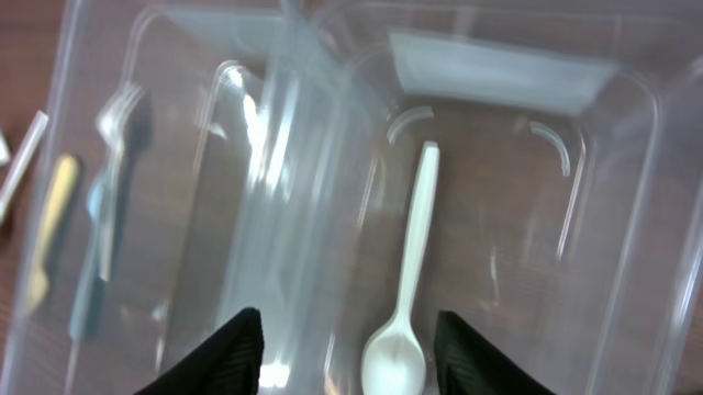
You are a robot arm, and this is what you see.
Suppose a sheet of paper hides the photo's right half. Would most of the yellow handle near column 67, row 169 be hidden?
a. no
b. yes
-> a
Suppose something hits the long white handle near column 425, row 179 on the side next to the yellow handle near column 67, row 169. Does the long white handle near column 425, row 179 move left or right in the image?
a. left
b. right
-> b
